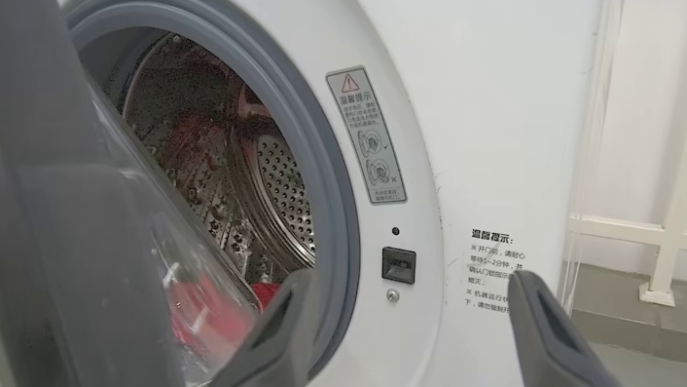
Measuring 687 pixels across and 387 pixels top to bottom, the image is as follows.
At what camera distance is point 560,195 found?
0.742 feet

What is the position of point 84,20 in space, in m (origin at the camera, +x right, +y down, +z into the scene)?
(-0.191, -0.126, 0.387)

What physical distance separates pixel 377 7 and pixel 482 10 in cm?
5.4

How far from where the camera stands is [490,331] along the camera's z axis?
10.25 inches

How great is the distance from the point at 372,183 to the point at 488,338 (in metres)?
0.12

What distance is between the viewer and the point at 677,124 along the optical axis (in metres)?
1.08

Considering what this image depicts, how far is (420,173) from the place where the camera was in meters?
0.28

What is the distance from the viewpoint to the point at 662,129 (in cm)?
110.0

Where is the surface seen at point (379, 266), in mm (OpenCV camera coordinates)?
(23, 48, 310)

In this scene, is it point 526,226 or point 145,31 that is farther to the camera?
point 145,31

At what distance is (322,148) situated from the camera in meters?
0.31

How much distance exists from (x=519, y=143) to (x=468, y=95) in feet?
0.12

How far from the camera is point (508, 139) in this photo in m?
0.23

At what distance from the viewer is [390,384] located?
325mm

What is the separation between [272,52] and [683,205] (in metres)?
1.06

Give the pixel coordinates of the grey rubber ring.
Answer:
(327, 147)

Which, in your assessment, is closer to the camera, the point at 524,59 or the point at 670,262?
the point at 524,59

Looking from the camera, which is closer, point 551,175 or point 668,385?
point 551,175
